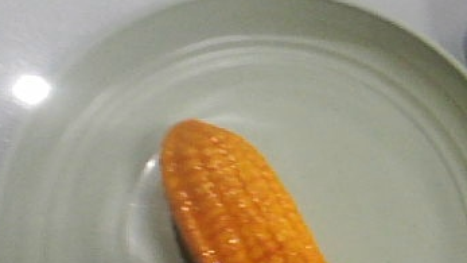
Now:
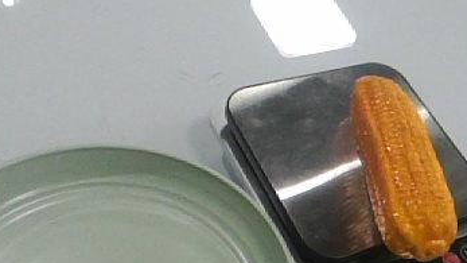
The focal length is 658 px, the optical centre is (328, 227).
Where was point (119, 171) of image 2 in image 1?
[335, 36]
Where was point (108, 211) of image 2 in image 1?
[309, 89]
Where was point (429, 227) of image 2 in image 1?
out of view
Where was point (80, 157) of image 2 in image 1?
[291, 3]
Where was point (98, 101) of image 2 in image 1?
out of view
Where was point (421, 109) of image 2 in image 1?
out of view
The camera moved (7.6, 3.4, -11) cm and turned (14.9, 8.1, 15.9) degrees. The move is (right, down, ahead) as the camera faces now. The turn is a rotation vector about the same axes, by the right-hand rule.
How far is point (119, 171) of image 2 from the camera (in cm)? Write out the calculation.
Match in image 1: (335, 36)
Lens distortion: small
Without the rotation = (335, 36) rotated by (-14.9, -8.1, -15.9) degrees = (216, 227)
Disparity in x = 216 - 119 = 97 px
Pixels from centre = 216 - 328 = -112 px
Depth = (focal length * move right - pixels from centre * move ahead) / disparity = (658 * 7.6 - (-112) * (-11)) / 97 = (5000.8 - 1232) / 97 = 3768.8 / 97 = 38.9 cm
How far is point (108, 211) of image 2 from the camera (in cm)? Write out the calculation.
Match in image 1: (309, 89)
Lens distortion: small
Without the rotation = (309, 89) rotated by (-14.9, -8.1, -15.9) degrees = (203, 283)
Disparity in x = 203 - 108 = 95 px
Pixels from centre = 203 - 328 = -125 px
Depth = (focal length * move right - pixels from centre * move ahead) / disparity = (658 * 7.6 - (-125) * (-11)) / 95 = (5000.8 - 1375) / 95 = 3625.8 / 95 = 38.2 cm
